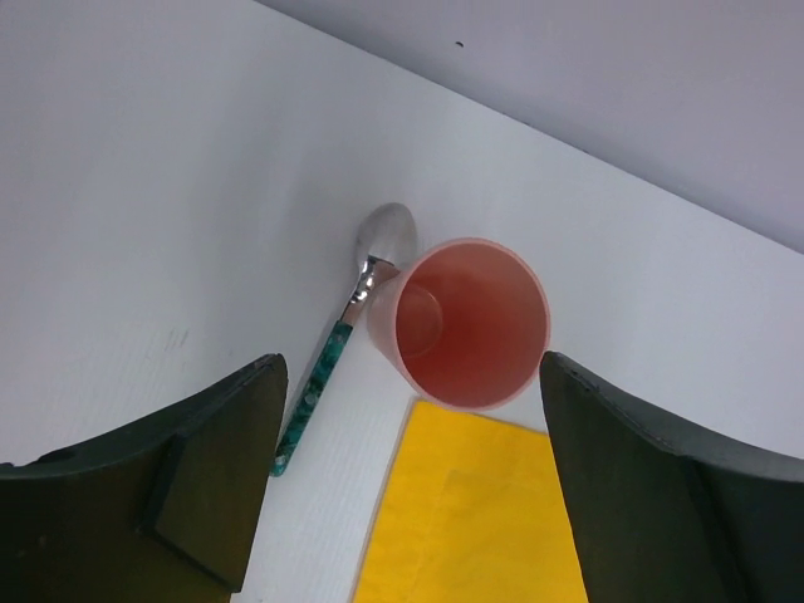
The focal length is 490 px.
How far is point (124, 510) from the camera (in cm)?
6.8
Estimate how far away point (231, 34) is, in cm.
33.5
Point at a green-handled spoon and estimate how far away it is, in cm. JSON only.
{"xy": [386, 245], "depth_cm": 35.8}
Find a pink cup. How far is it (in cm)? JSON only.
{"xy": [459, 323], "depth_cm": 34.7}
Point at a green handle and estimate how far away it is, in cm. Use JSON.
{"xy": [339, 336], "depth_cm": 34.2}
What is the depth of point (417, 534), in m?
0.359
